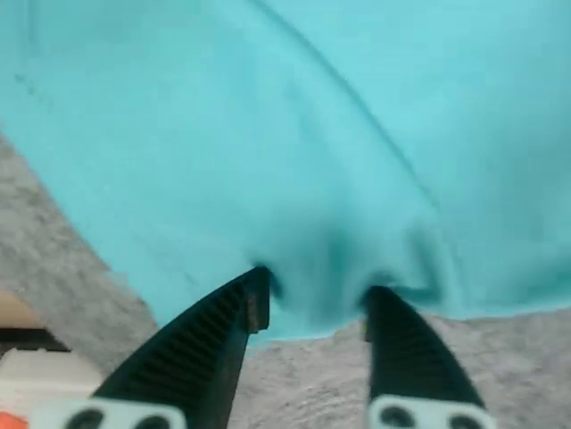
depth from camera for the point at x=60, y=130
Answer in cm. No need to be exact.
The z-distance from the camera to the point at x=60, y=130 is 10cm.
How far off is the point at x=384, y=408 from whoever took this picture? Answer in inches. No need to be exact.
The distance from the camera to the point at x=384, y=408 is 3in.
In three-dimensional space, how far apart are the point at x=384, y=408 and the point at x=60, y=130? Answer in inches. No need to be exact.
Going straight from the point at x=384, y=408 to the point at x=60, y=130 covers 4in.
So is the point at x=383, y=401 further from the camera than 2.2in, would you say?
Yep
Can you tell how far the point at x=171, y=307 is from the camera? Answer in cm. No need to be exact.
The point at x=171, y=307 sits 14cm from the camera.
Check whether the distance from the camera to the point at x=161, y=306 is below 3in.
Nope
